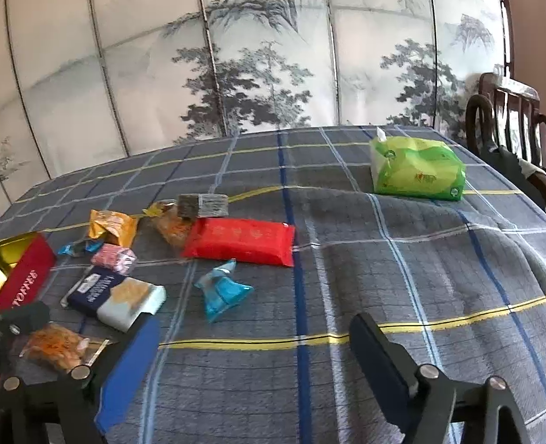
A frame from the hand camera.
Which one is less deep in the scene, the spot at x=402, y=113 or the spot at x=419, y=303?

The spot at x=419, y=303.

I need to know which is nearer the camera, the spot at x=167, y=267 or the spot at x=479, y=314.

The spot at x=479, y=314.

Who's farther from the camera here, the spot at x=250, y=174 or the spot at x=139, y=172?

The spot at x=139, y=172.

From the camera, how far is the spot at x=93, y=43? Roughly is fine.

802 millimetres.

